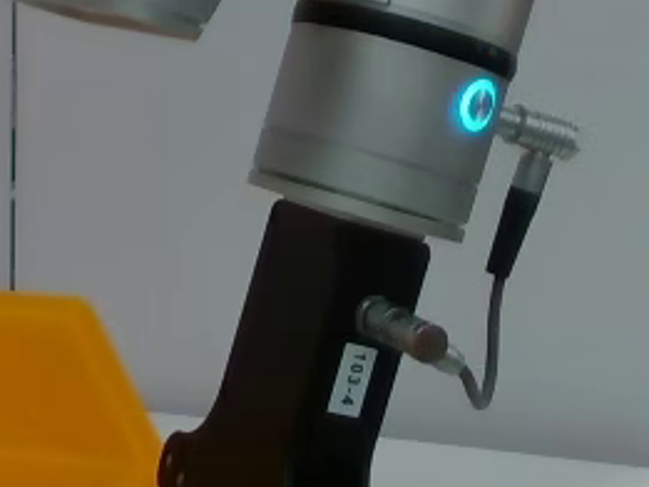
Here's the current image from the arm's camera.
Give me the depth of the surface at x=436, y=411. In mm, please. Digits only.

886

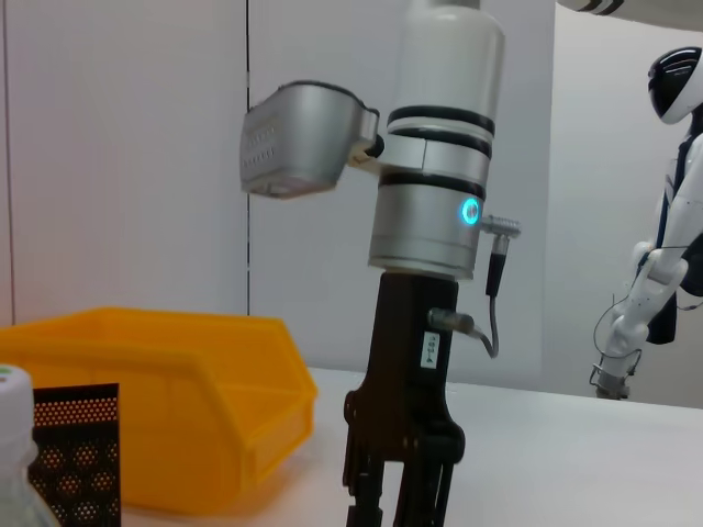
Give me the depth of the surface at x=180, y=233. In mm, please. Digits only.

796

